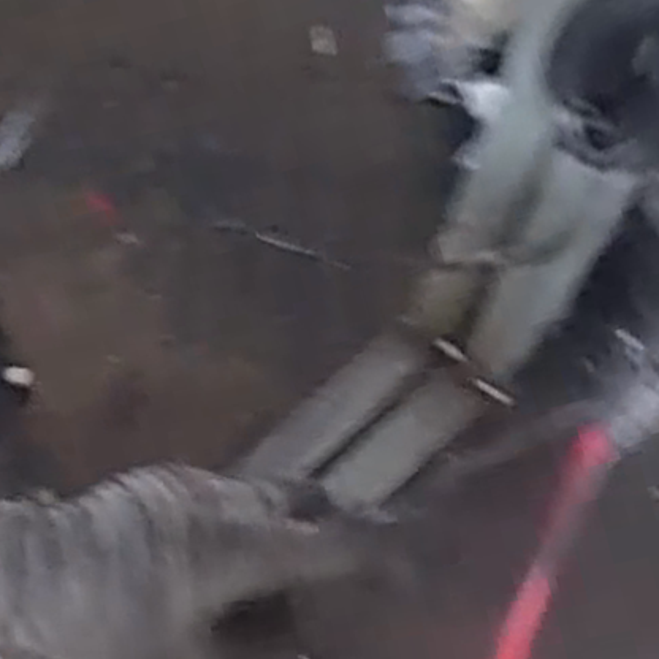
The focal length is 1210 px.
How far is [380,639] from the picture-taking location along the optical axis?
84.9 centimetres

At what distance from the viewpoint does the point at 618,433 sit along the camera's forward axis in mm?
442

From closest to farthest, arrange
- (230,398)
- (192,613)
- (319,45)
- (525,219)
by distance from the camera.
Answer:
1. (192,613)
2. (525,219)
3. (230,398)
4. (319,45)

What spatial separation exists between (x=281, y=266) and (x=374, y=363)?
0.107 m

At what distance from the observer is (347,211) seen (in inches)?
39.22

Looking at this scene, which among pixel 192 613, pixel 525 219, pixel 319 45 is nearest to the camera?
pixel 192 613

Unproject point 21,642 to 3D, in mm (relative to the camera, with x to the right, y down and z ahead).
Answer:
(-128, 130, 486)

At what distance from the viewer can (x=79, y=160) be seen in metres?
1.011

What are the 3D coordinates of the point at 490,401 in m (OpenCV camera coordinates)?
(0.120, 0.055, 0.930)

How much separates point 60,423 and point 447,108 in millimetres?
442

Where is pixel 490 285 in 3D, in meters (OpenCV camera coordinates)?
(0.115, -0.030, 0.901)

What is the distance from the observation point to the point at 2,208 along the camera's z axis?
0.979 metres

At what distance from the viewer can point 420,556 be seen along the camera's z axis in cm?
85.1

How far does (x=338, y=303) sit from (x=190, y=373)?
0.129 m

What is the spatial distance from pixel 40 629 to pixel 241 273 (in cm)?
51.3

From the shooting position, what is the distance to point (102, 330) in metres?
0.932

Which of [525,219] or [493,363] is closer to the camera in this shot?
[525,219]

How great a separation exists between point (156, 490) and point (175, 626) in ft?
0.221

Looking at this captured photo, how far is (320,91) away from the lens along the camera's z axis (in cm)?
109.3

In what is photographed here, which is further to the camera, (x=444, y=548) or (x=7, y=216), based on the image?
(x=7, y=216)

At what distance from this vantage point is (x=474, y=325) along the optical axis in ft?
3.028

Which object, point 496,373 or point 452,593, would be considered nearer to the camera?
point 452,593

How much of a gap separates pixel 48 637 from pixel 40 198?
563 millimetres
